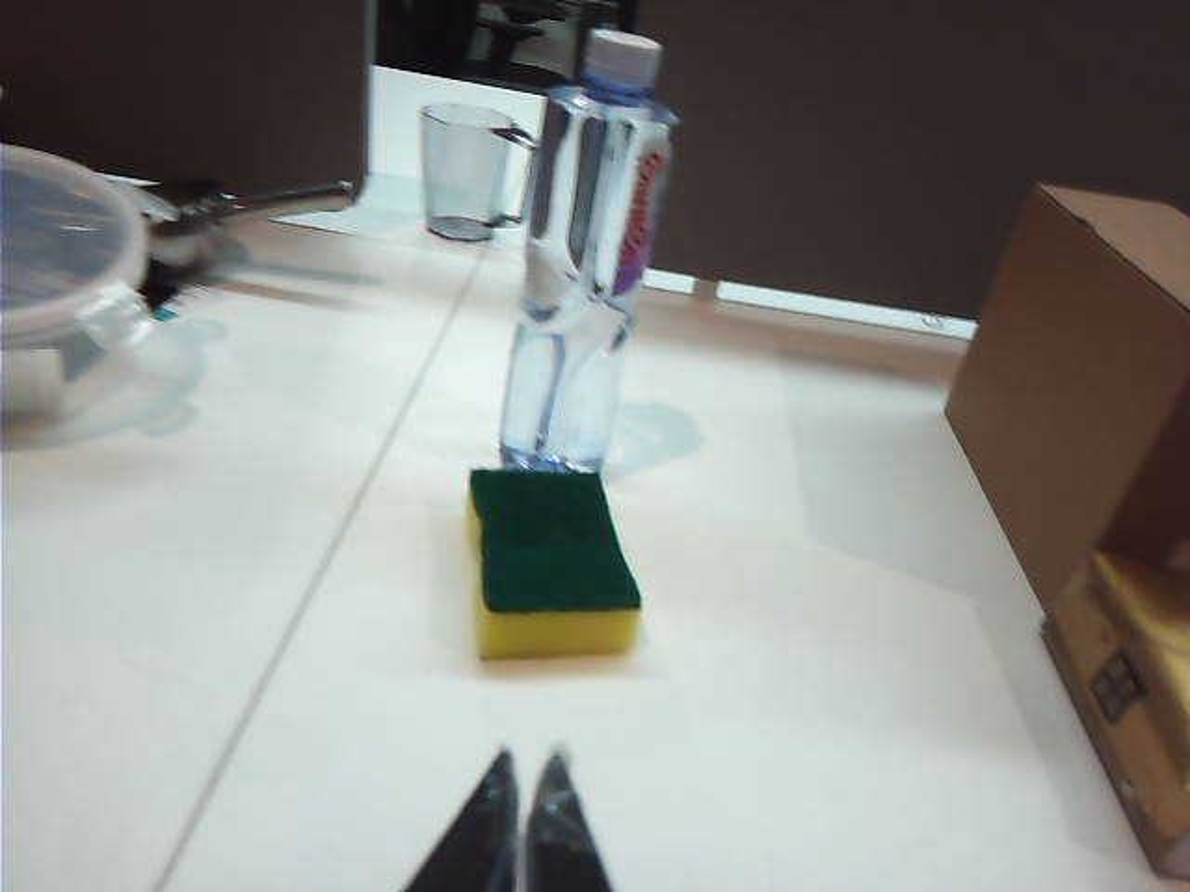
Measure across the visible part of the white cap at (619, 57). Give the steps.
Real size ≈ 3.2 cm
Endpoints: (587, 50), (659, 66)
Size in the image = √((659 - 587)² + (66 - 50)²) = 74 px
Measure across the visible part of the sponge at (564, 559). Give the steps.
Real size ≈ 6.5 cm
Endpoints: (481, 564), (623, 557)
Size in the image = √((623 - 481)² + (564 - 557)²) = 142 px
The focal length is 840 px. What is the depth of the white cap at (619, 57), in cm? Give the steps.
Distance from the camera = focal length · real size / size in the image = 840 · 3.2 / 74 = 36.3 cm
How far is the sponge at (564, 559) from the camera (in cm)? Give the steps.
Distance from the camera = focal length · real size / size in the image = 840 · 6.5 / 142 = 38.5 cm
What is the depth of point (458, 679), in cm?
35.3
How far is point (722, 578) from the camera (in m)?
0.435
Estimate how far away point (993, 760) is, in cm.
36.2
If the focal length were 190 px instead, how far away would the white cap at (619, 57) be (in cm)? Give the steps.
Distance from the camera = focal length · real size / size in the image = 190 · 3.2 / 74 = 8.2 cm
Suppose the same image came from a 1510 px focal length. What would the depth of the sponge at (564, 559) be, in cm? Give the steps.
Distance from the camera = focal length · real size / size in the image = 1510 · 6.5 / 142 = 69.1 cm
